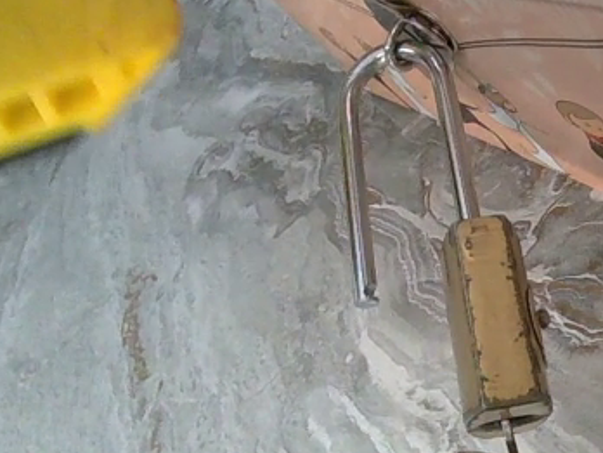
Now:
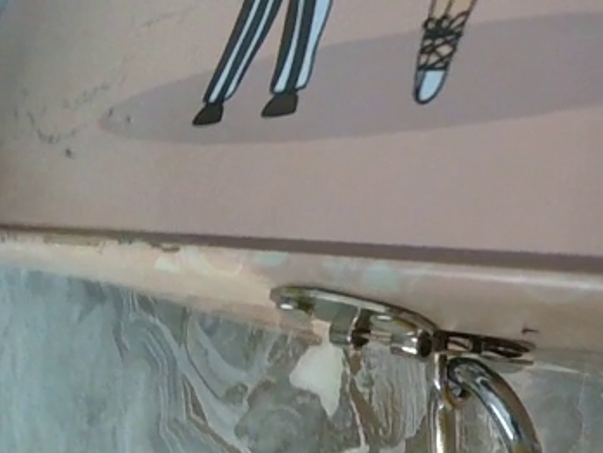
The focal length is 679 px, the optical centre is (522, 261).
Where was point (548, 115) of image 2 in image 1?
out of view
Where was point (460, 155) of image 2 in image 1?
out of view
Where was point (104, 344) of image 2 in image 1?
[314, 246]
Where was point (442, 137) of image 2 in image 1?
out of view
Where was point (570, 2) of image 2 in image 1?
out of view
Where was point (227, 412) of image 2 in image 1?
hidden
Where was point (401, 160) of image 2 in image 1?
out of view
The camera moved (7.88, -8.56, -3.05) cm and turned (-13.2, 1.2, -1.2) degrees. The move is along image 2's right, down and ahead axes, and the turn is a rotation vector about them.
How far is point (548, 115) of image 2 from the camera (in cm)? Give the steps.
In image 1: out of view, so can't triangulate
Depth by eye ≈ 5.9 cm
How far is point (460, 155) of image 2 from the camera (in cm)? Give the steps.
In image 1: out of view, so can't triangulate
Depth by eye ≈ 6.3 cm
